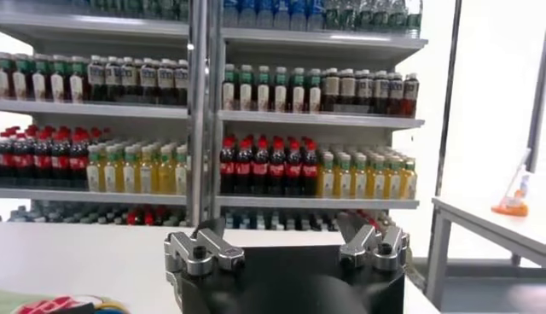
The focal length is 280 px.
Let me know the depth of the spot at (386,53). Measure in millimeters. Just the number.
1340
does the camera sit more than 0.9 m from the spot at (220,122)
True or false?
true
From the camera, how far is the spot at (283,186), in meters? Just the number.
1.223
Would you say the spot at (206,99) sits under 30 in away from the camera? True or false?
false
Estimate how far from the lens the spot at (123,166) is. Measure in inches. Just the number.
46.5
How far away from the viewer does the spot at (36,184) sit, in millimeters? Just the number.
1168
